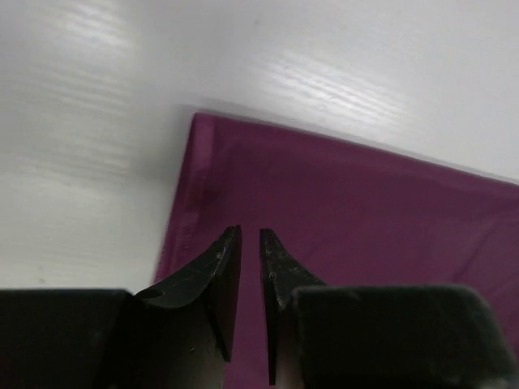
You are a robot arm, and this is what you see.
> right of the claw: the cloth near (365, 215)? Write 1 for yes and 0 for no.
1
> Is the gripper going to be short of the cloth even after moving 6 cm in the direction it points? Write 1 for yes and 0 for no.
0
